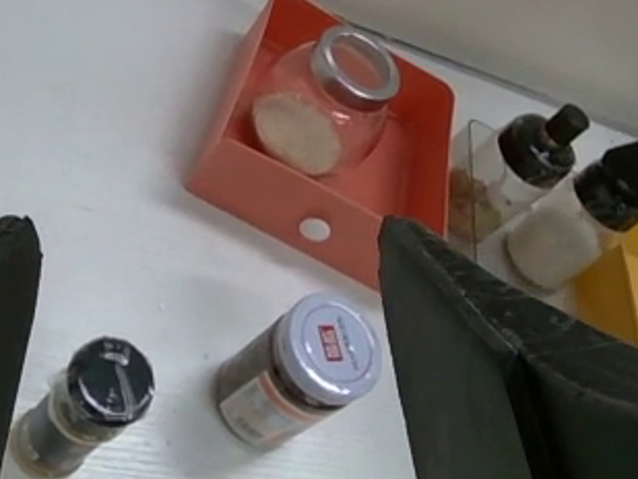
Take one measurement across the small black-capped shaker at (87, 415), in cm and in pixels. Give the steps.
Physical size ≈ 3.5 cm
Edge pixels: (54, 383), (110, 438)
Apparent size = √((110 − 54)² + (438 − 383)²) = 78 px
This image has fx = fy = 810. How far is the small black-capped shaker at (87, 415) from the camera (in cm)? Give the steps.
Distance = focal length × physical size ÷ apparent size = 810 × 3.5 ÷ 78 = 36.3 cm
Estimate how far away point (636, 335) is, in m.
0.627
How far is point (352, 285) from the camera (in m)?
0.600
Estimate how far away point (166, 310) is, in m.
0.515
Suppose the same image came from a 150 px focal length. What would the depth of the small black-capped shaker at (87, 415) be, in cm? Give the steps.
Distance = focal length × physical size ÷ apparent size = 150 × 3.5 ÷ 78 = 6.7 cm
